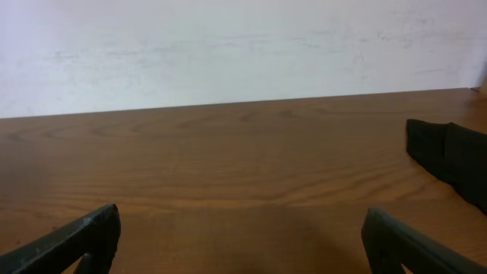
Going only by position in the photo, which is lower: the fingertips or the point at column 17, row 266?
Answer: the point at column 17, row 266
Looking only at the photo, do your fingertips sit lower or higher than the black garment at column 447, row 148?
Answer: lower
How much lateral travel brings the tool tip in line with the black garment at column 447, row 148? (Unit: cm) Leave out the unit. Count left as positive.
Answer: -32
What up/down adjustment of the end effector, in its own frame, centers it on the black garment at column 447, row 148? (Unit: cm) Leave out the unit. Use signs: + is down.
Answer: 10
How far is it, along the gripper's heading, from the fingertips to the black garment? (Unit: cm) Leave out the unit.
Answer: 27
